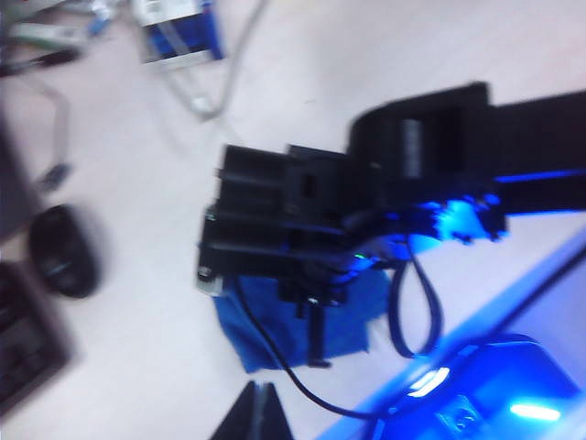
Comparing the surface at (x=263, y=29) and the surface at (x=46, y=327), the smaller distance from the camera belongs to the surface at (x=46, y=327).
The depth of the surface at (x=285, y=247) is 8.7 in.
Straight-line distance, the surface at (x=46, y=327) to the surface at (x=263, y=29): 16.8 in.
Judging by eye, the surface at (x=402, y=45) is 19.8 in from the camera.
In this image, the depth of the surface at (x=202, y=158) is roughly 19.2 in.
Between the surface at (x=202, y=158) and the surface at (x=138, y=40), the distance is 7.6 in.
In this image, the depth of the surface at (x=138, y=40) is roughly 21.3 in.
